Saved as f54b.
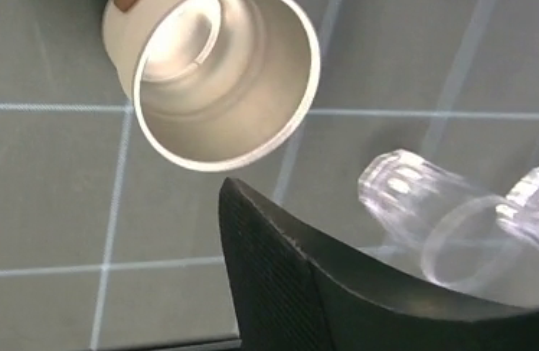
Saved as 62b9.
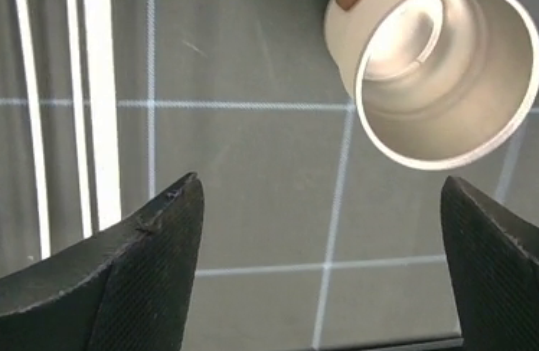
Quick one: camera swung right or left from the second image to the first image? right
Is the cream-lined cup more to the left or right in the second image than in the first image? right
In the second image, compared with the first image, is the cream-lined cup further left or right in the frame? right
